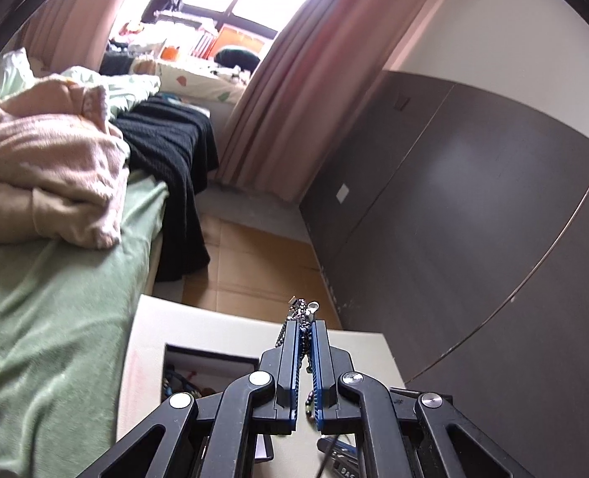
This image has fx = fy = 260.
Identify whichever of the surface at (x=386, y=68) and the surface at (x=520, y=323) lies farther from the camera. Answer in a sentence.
Between the surface at (x=520, y=323) and the surface at (x=386, y=68), the one that lies farther from the camera is the surface at (x=386, y=68).
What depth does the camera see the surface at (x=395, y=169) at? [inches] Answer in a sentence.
The camera's distance to the surface at (x=395, y=169) comes out to 42.0 in.
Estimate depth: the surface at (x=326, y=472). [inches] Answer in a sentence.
The surface at (x=326, y=472) lies at roughly 8.2 in from the camera.
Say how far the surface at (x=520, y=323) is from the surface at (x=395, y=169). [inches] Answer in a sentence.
Between the surface at (x=520, y=323) and the surface at (x=395, y=169), the distance is 32.5 in.
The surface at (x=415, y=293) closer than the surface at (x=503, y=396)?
no
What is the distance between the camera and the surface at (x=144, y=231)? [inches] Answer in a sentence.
In camera coordinates, the surface at (x=144, y=231) has a depth of 16.2 in.
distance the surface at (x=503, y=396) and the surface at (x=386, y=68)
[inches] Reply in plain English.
Straight-line distance, the surface at (x=503, y=396) to the surface at (x=386, y=68): 68.4 in.
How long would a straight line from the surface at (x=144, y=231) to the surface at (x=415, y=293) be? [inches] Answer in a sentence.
In the real scene, the surface at (x=144, y=231) and the surface at (x=415, y=293) are separated by 32.1 in, point to point.
